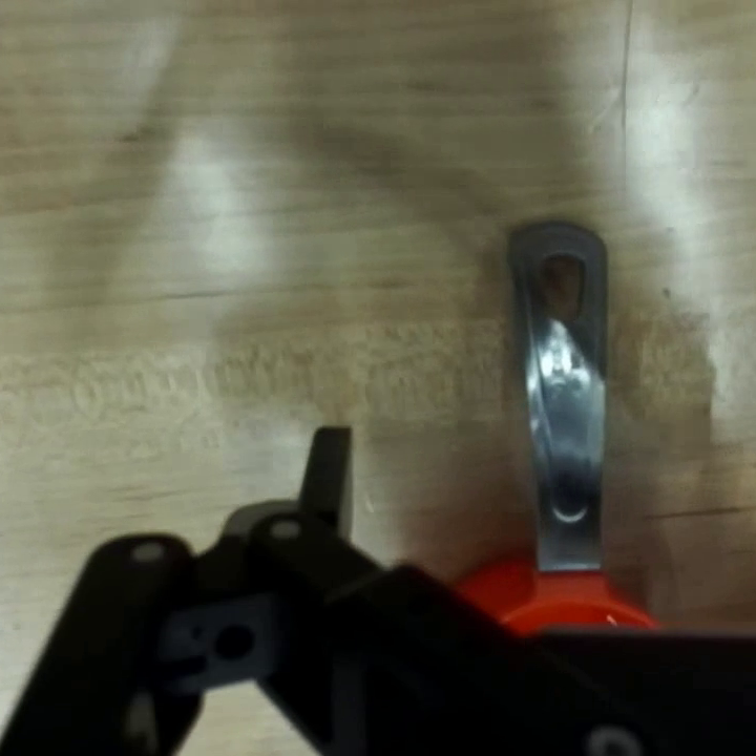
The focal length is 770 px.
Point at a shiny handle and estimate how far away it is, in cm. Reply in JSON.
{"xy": [562, 344], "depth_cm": 15.8}
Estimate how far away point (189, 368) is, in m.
0.164
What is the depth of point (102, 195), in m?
0.153
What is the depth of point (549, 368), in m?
0.157
